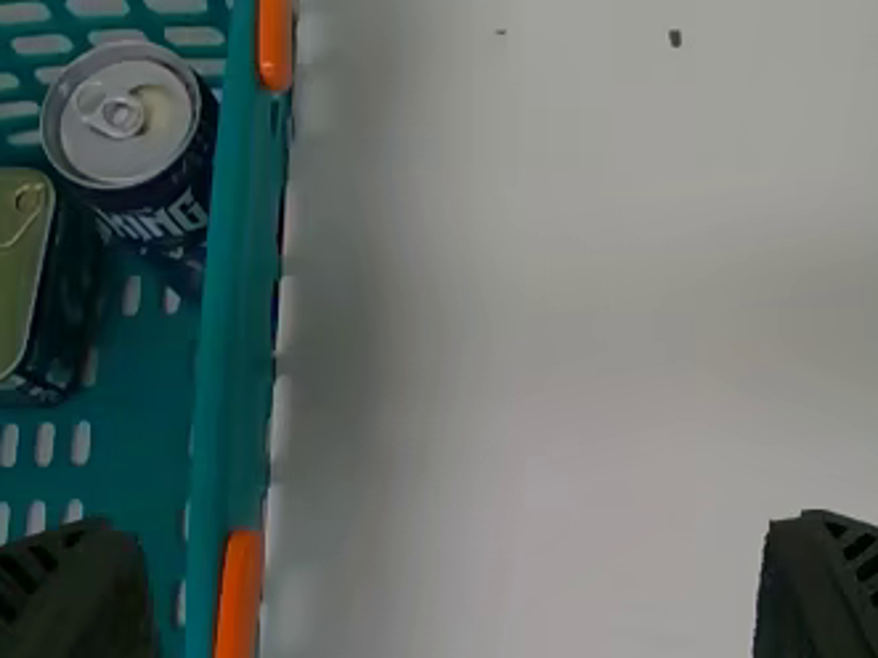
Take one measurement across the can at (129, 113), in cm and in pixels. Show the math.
Real size ≈ 6.7 cm
Opposite edges: (117, 244), (137, 41)
Size in pixels = √((137 - 117)² + (244 - 41)²) = 204 px
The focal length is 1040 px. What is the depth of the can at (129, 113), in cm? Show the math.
Distance from the camera = focal length × real size / size in pixels = 1040 × 6.7 / 204 = 34.2 cm
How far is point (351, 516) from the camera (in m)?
0.31
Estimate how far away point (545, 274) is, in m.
0.32
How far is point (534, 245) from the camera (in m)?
0.33
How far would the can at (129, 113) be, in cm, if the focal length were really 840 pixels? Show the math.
Distance from the camera = focal length × real size / size in pixels = 840 × 6.7 / 204 = 27.6 cm
